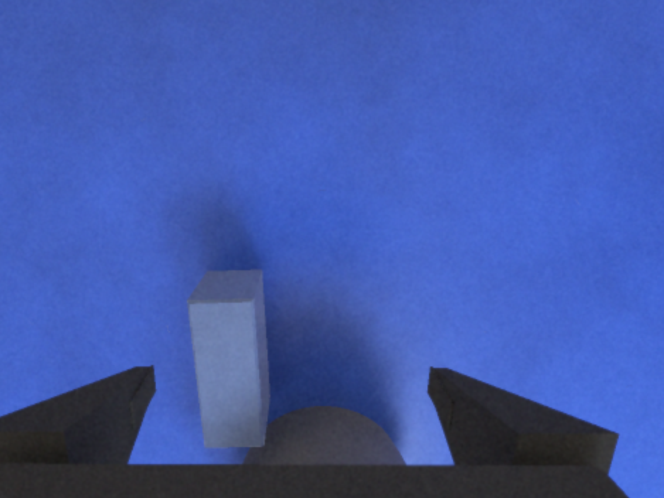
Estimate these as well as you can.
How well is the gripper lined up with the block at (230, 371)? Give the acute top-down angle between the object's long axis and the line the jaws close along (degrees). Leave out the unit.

87

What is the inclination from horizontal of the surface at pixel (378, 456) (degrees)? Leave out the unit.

86

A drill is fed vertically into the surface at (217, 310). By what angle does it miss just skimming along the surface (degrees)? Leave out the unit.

89

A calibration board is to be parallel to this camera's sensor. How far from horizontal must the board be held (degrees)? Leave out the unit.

15

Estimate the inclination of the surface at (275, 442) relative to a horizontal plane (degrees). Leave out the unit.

83

